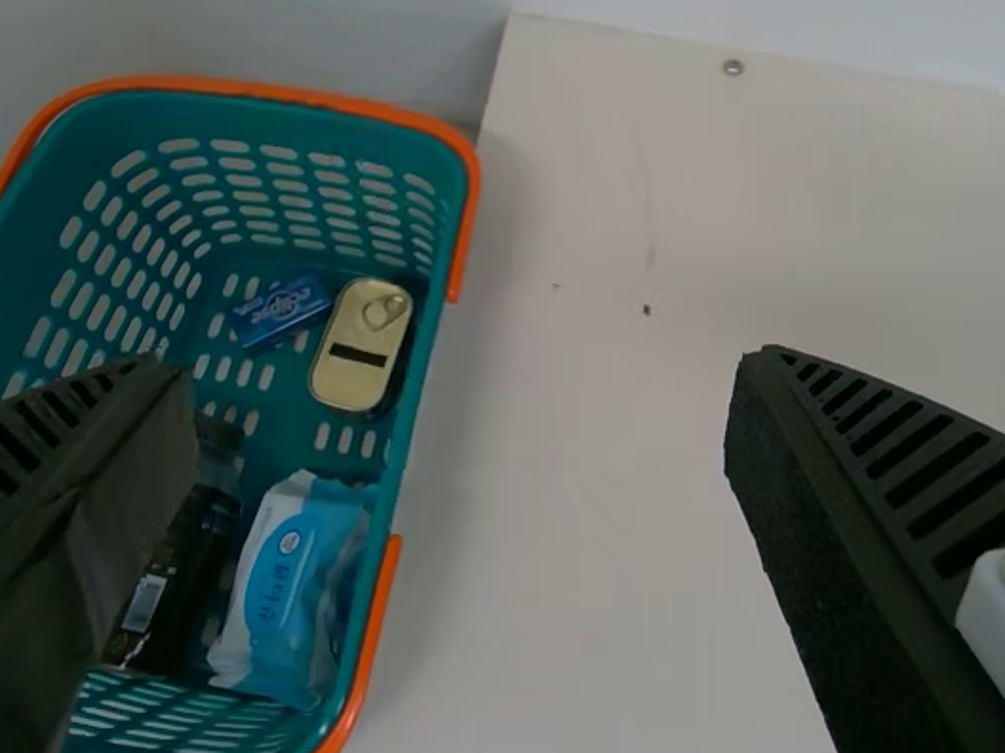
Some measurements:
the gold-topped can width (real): 6 centimeters.
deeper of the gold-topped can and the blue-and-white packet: The gold-topped can.
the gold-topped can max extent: 10 centimeters.
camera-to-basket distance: 37 centimeters.
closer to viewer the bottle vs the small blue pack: The bottle.
